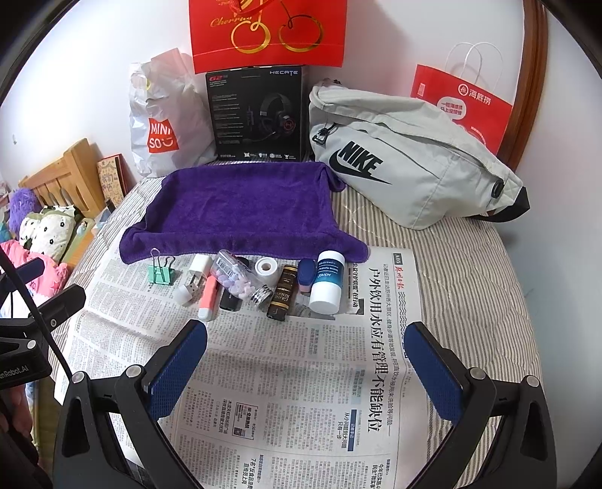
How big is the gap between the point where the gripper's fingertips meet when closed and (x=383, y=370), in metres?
0.140

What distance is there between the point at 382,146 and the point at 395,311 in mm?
257

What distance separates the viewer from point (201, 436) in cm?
16.7

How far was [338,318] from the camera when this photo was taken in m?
0.270

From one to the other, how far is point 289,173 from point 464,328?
409 millimetres

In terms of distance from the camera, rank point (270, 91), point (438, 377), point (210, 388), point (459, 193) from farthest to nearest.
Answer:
point (270, 91) → point (459, 193) → point (210, 388) → point (438, 377)

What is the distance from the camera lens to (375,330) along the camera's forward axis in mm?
258

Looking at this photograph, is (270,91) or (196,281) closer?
(196,281)

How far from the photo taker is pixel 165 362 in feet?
0.224

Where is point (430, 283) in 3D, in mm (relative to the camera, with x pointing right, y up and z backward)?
(183, -41, -303)

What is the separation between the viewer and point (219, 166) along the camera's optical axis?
431 millimetres

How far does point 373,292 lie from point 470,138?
275mm

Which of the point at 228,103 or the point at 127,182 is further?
the point at 127,182

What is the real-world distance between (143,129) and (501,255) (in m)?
0.824

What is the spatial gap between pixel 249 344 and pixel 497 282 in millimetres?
410

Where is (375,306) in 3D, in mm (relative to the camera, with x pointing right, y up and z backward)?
(87, -64, -277)

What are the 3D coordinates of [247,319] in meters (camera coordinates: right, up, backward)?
(-0.071, -0.077, -0.267)

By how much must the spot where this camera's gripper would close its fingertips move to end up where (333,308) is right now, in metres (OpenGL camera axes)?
(0.030, -0.023, -0.129)

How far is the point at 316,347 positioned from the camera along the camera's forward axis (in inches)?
9.56

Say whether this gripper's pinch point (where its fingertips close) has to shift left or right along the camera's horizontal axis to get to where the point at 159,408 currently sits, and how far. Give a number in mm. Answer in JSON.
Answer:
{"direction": "left", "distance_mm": 52}

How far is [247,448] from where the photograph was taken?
0.547ft

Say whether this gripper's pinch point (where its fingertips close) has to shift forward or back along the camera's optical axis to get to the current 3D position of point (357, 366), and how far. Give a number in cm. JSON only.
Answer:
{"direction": "forward", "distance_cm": 8.6}

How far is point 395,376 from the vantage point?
0.209 metres

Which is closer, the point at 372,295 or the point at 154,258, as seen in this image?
the point at 372,295

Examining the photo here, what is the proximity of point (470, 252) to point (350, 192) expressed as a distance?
26.0cm

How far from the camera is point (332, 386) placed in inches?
8.28

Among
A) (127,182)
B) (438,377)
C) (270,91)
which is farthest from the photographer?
(127,182)
